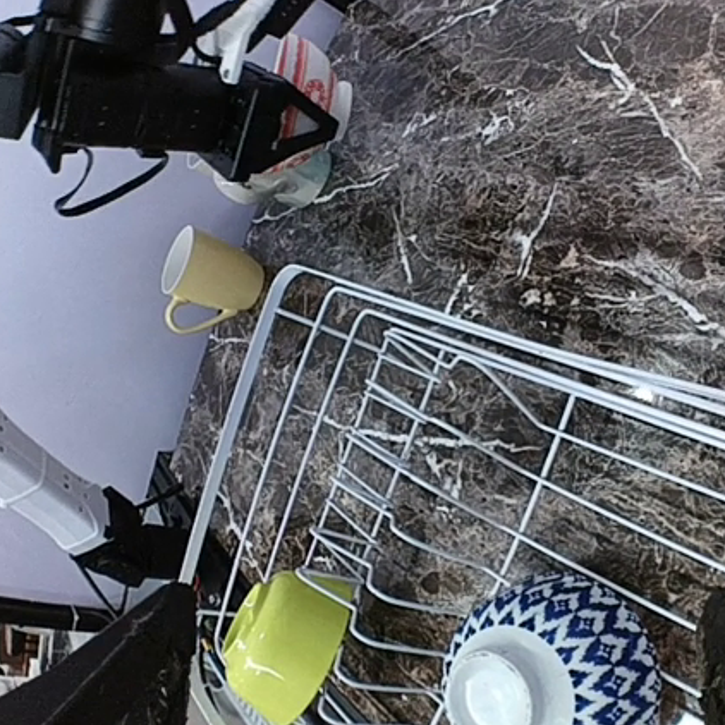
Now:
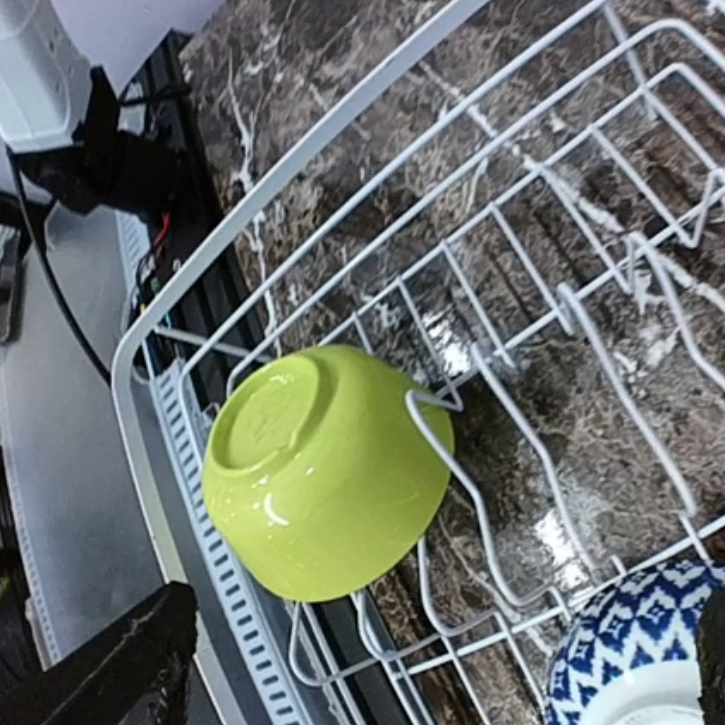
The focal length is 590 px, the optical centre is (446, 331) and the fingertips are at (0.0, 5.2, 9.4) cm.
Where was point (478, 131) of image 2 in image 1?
[332, 429]
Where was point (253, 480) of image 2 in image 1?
[237, 647]
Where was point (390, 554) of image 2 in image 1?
[322, 665]
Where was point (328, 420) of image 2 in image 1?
[266, 605]
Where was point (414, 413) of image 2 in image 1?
[314, 585]
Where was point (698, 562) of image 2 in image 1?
[507, 587]
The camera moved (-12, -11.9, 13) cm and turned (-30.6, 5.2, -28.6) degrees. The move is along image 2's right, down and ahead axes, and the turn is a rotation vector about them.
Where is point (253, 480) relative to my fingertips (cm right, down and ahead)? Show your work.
Same point in image 1: (237, 647)
Lens distortion: too large to triangulate
Depth: about 19.6 cm
Right of the camera: about -6.8 cm
Down from the camera: about 5.3 cm
From the fingertips = (right, down, depth) - fingertips = (-6.8, 5.3, 19.6) - (0.0, 5.2, 9.4) = (-6.8, 0.1, 10.2) cm
Between the fingers? no
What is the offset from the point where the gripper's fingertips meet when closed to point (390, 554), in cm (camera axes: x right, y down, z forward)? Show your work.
Same point in image 1: (322, 665)
Lens distortion: too large to triangulate
Depth: about 20.0 cm
Right of the camera: about -2.0 cm
Down from the camera: about 8.0 cm
From the fingertips = (right, down, depth) - fingertips = (-2.0, 8.0, 20.0) - (0.0, 5.2, 9.4) = (-2.0, 2.8, 10.6) cm
Between the fingers? no
